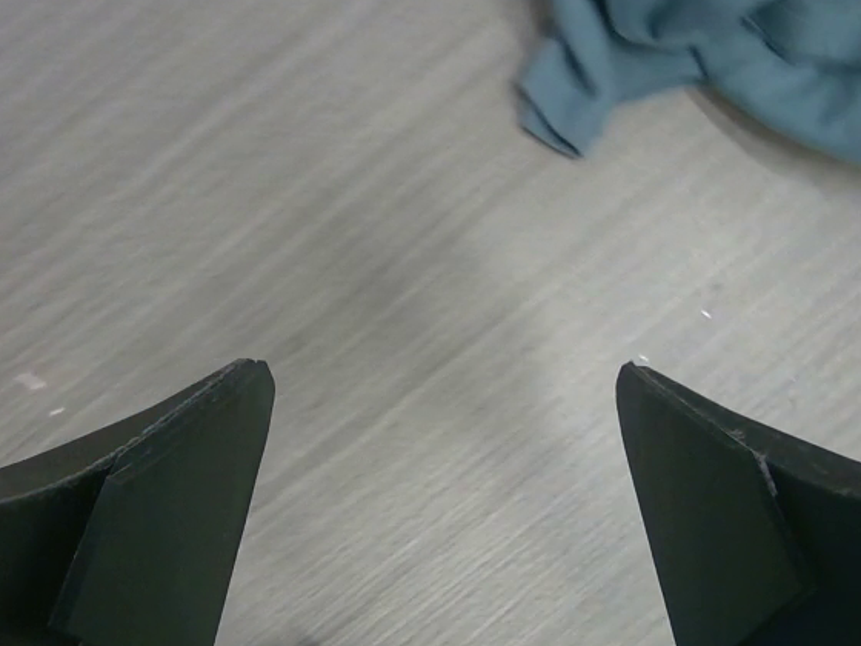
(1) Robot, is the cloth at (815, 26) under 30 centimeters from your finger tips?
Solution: Yes.
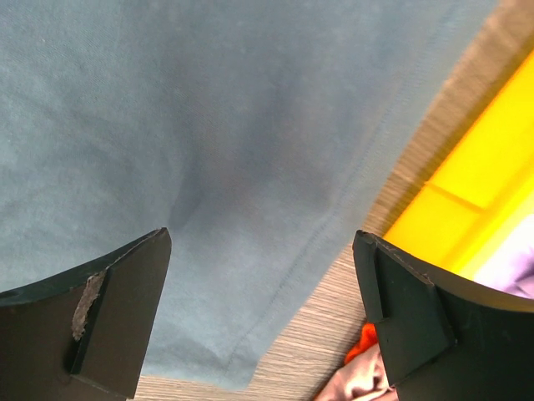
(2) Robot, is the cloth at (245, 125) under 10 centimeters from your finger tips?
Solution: Yes.
